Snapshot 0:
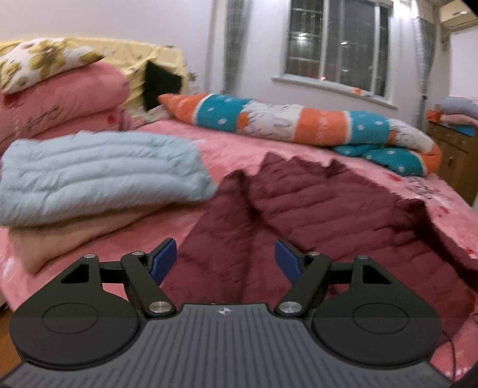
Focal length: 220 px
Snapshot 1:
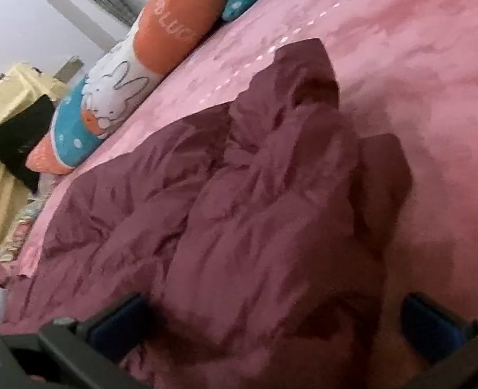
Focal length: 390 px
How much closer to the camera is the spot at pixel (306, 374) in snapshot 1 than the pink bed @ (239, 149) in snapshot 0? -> 69.4cm
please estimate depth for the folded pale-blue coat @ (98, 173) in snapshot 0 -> 30.5cm
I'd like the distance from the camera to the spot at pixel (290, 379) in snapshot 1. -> 9.7cm
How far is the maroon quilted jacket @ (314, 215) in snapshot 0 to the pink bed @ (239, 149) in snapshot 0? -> 51.8cm
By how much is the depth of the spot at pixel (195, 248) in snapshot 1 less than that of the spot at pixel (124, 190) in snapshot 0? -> 18.5cm
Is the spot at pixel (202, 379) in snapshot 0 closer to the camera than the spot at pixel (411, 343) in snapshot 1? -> Yes
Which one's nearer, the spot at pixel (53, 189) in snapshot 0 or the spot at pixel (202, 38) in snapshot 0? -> The spot at pixel (53, 189) in snapshot 0
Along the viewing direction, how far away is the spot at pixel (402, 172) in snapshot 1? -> 15.3cm
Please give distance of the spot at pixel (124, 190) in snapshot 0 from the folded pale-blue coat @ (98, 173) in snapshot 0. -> 5.2cm
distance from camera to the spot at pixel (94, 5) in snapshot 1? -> 204.1cm
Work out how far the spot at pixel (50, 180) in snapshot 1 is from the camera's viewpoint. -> 128.2cm
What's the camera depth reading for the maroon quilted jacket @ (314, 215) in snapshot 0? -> 31.8cm
